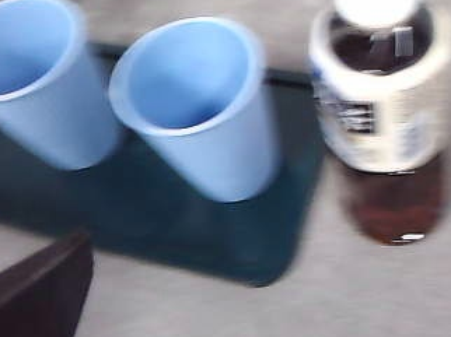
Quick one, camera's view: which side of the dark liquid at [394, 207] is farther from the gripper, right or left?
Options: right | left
right
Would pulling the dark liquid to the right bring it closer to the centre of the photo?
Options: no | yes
no
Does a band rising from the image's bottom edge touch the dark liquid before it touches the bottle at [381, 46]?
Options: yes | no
yes
